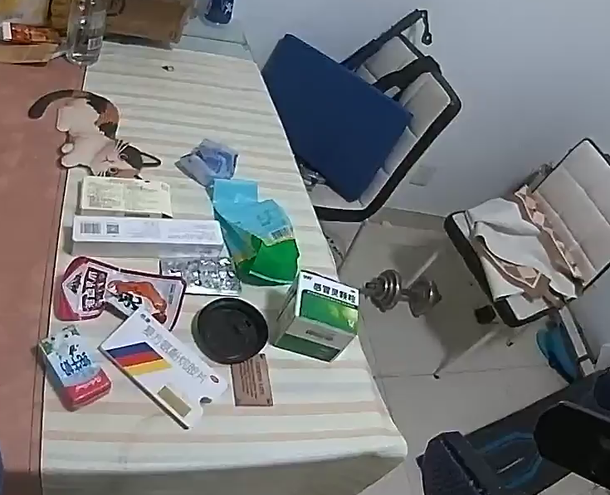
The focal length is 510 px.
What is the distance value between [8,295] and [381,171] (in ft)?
3.487

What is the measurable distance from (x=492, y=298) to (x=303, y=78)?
33.97 inches

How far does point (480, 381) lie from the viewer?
6.047ft

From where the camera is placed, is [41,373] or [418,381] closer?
[41,373]

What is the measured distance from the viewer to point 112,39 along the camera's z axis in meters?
1.049

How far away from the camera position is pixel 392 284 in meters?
1.819

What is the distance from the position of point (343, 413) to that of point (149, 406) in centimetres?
25.3

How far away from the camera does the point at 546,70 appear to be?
1666 mm

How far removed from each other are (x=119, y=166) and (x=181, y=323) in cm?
31.1

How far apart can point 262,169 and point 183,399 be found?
0.478 metres

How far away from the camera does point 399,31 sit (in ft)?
4.722

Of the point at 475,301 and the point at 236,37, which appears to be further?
the point at 475,301

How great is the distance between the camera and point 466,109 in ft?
5.849

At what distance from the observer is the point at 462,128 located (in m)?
1.851

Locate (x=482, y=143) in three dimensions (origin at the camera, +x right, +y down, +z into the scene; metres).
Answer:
(0.718, -0.418, 1.934)

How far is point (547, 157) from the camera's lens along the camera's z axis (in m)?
2.069

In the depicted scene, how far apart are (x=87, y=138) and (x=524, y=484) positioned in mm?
1593

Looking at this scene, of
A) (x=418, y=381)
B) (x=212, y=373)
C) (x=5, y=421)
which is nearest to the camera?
(x=5, y=421)

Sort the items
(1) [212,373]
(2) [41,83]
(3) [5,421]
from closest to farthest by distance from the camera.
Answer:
(3) [5,421] → (1) [212,373] → (2) [41,83]

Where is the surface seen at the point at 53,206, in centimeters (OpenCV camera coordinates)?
(-36.4, -6.5, 68.3)

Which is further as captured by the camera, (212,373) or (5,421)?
(212,373)

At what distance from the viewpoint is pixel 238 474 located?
56.9cm

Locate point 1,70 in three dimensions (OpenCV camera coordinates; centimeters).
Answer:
(-58.9, -37.4, 85.1)
